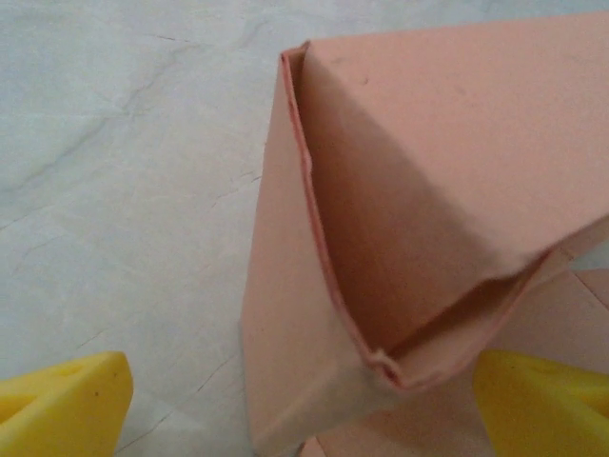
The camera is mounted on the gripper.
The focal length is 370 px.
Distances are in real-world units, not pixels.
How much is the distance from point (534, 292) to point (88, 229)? A string stretched from point (534, 292) to point (88, 229) would measure 0.182 meters.
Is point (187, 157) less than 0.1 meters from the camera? No
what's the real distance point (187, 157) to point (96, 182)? Taking depth into account, point (187, 157) and point (96, 182) are 0.039 meters apart.
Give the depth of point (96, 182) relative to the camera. From the viewpoint of this photo, point (96, 182) is 0.152 meters away.
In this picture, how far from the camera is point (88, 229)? Point (88, 229) sits 0.139 meters from the camera.
